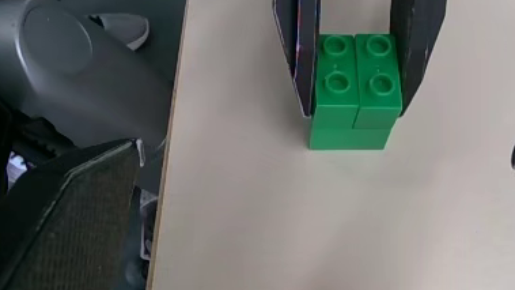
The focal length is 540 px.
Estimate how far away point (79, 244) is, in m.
0.074
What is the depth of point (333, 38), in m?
0.204
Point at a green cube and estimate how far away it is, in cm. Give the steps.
Position in the image: (379, 110)
Edge pixels: (377, 128), (379, 34)
Size in pixels = sqrt((379 - 377)^2 + (128 - 34)^2) = 94 px
True size ≈ 3.6 cm
Distance from the camera = focal length * true size / size in pixels = 540 * 3.6 / 94 = 20.7 cm
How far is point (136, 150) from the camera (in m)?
0.100
